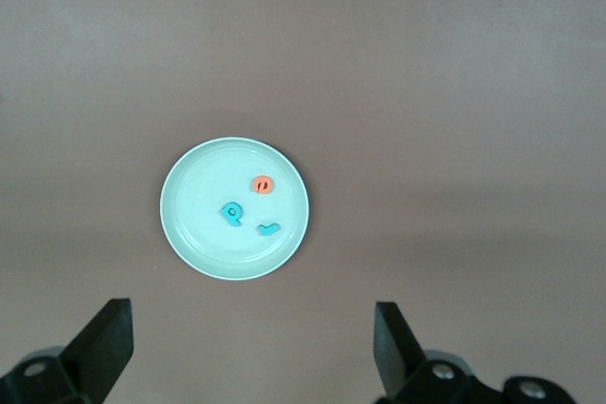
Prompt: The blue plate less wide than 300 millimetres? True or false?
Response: True.

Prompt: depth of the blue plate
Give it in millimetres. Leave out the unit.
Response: 577

